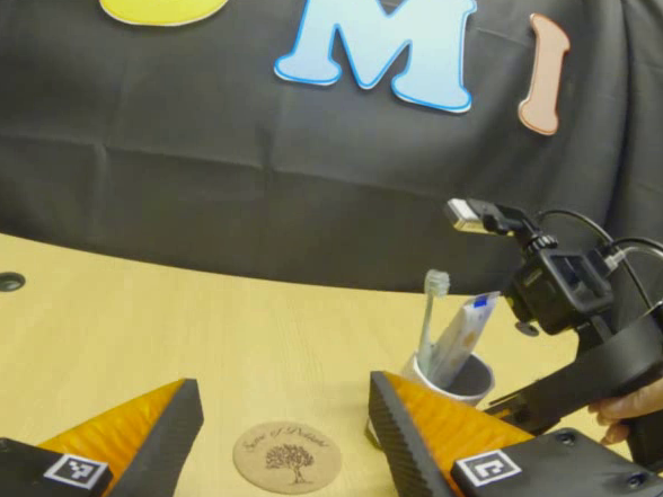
From the camera's point of view, is the point at <369, 106> or the point at <292, 467> farther away? -> the point at <369, 106>
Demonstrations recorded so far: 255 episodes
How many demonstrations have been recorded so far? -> 255 episodes
I need to know if the round cork coaster seen at <288, 455> is closer than 13cm to the camera. -> no
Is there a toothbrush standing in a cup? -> Yes, there is
Quick check: how far is the round cork coaster seen at <288, 455> from the point at <467, 178>? -> 73.3cm
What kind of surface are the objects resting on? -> A light wood-coloured tabletop
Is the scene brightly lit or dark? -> Brightly lit
